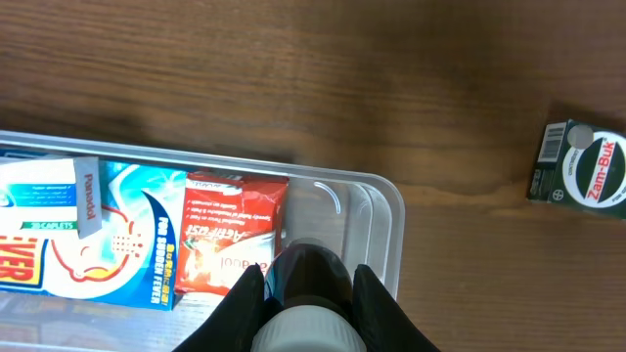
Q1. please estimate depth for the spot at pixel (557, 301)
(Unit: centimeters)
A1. 26.6

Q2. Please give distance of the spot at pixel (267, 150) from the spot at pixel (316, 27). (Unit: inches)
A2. 4.0

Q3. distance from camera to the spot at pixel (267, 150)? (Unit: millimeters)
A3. 251

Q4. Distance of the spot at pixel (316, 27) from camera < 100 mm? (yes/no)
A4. No.

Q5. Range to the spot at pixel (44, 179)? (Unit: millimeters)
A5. 189

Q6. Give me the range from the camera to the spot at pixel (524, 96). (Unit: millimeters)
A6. 253

